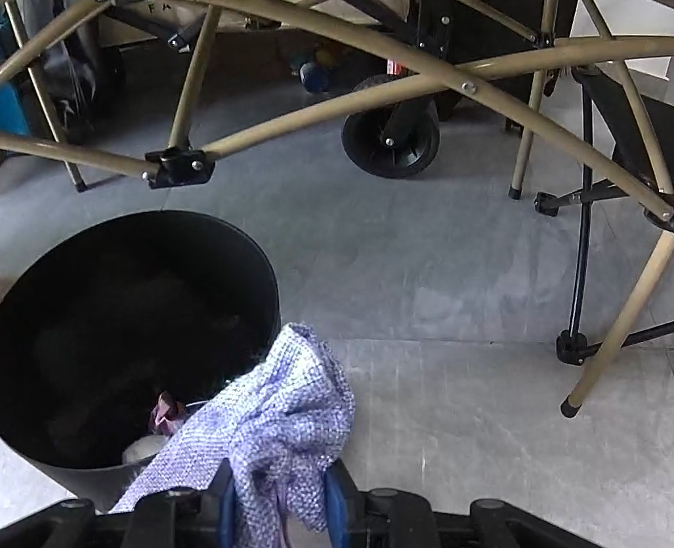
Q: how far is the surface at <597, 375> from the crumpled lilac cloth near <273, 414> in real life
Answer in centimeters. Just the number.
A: 47.0
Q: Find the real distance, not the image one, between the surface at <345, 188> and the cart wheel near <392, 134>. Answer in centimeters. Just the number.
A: 12.8
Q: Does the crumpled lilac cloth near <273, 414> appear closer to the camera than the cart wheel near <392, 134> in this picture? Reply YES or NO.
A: YES
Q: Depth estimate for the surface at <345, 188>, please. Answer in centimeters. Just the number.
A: 84.5
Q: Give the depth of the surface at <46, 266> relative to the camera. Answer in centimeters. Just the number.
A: 33.8
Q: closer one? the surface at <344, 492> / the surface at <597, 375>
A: surface at <344, 492>
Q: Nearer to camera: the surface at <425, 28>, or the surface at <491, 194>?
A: surface at <425, 28>
